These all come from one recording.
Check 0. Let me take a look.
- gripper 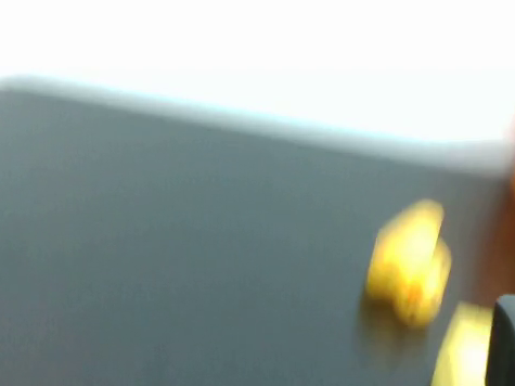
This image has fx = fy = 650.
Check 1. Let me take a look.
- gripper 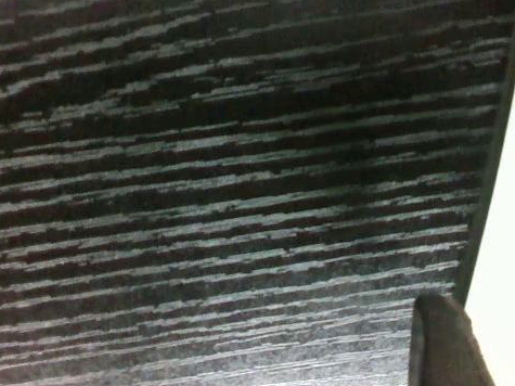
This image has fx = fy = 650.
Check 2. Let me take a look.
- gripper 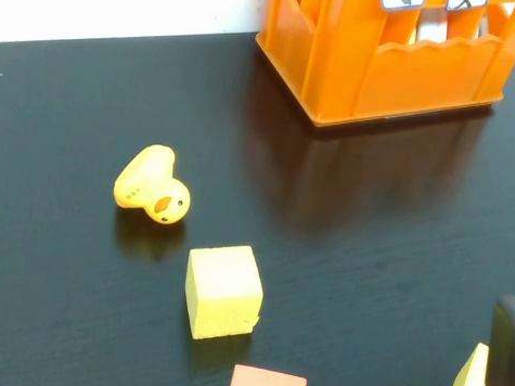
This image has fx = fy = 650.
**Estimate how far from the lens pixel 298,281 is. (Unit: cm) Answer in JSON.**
{"value_cm": 41.2}

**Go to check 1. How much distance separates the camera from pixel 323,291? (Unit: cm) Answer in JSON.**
{"value_cm": 14.8}

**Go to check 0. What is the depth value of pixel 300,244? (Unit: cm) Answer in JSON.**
{"value_cm": 44.3}

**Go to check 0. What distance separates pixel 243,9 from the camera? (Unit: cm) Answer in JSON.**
{"value_cm": 55.5}

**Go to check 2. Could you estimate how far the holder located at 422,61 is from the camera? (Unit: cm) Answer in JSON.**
{"value_cm": 52.1}

